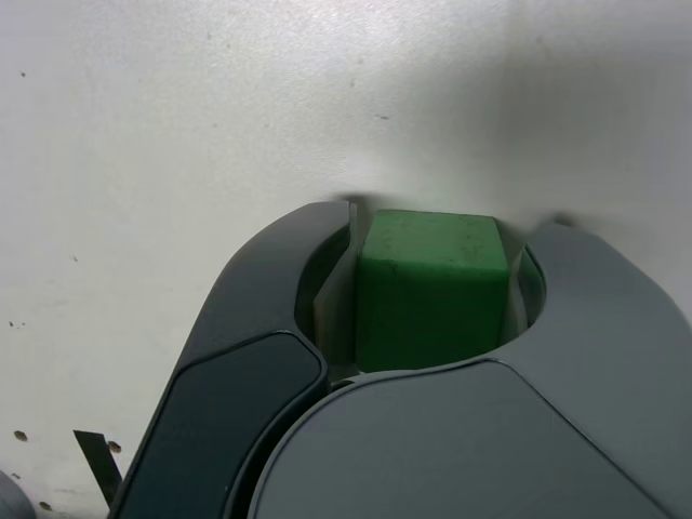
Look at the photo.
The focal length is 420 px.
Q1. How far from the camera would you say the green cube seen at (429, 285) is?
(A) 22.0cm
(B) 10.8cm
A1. B

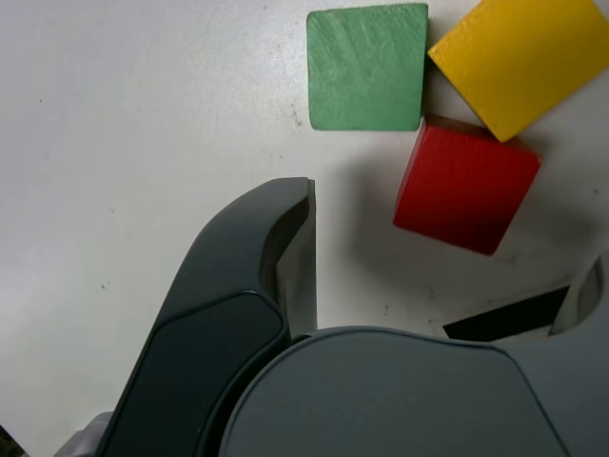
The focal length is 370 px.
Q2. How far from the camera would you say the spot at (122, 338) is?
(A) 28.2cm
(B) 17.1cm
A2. A

